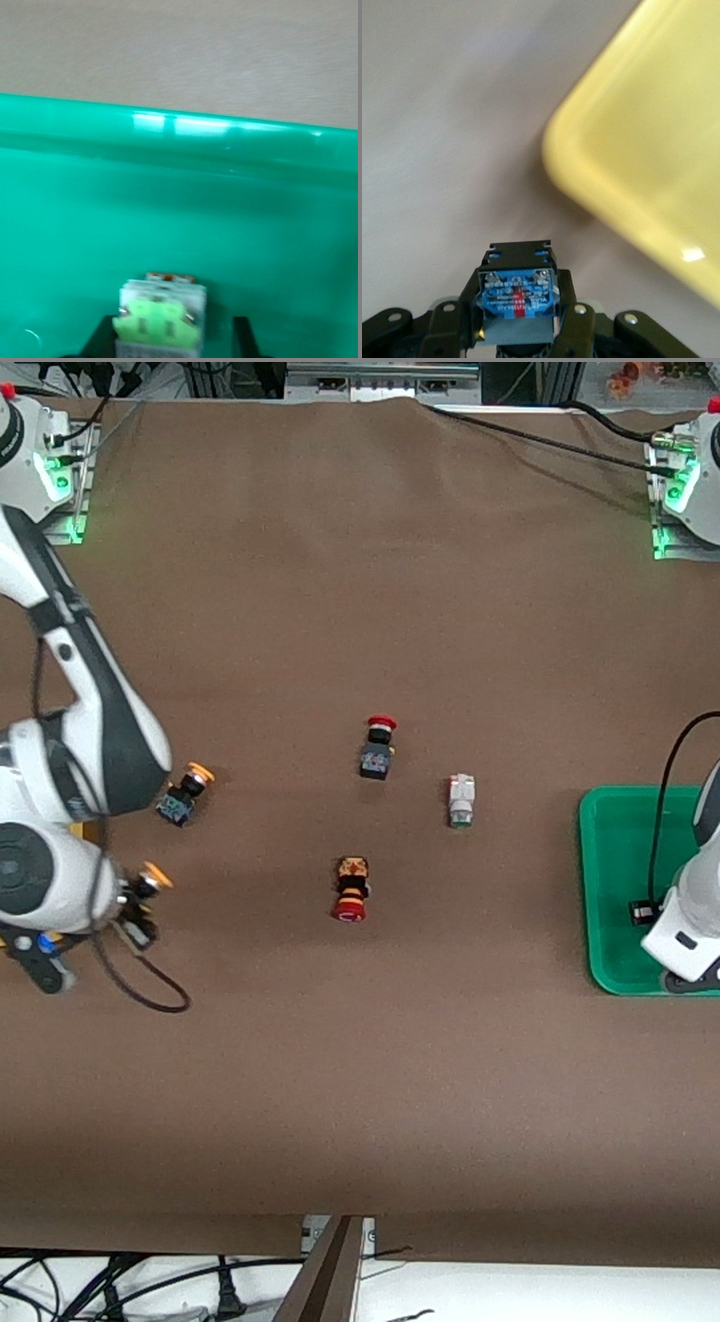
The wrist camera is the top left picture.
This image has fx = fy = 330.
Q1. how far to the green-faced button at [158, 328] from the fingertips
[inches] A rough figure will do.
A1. 1 inch

